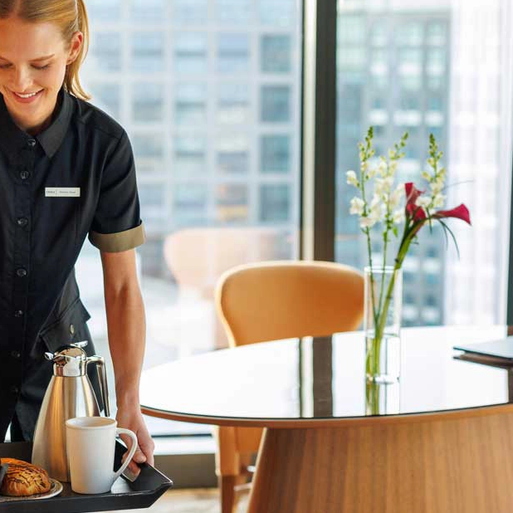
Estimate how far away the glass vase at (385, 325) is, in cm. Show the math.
Edges: (382, 267), (382, 383)
Actual size ≈ 28.6 cm
Apparent size = 383 - 267 = 116 px
Focal length ≈ 1020 px
Depth = focal length × actual size / apparent size = 1020 × 28.6 / 116 = 251.5 cm
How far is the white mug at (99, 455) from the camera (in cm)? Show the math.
Edges: (102, 416), (102, 493)
Actual size ≈ 11.0 cm
Apparent size = 493 - 416 = 77 px
Depth = focal length × actual size / apparent size = 1020 × 11.0 / 77 = 145.7 cm
